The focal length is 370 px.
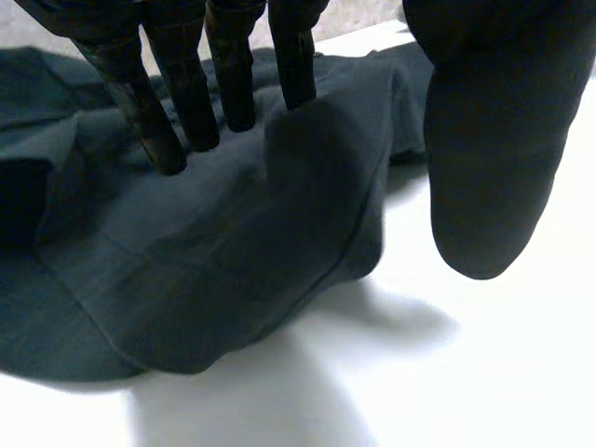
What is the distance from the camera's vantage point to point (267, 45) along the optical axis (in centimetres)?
73.9

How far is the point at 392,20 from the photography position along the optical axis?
2.896 feet

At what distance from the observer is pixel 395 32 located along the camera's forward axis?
714 mm

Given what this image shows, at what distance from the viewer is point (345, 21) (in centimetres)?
81.5

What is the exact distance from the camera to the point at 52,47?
555 millimetres
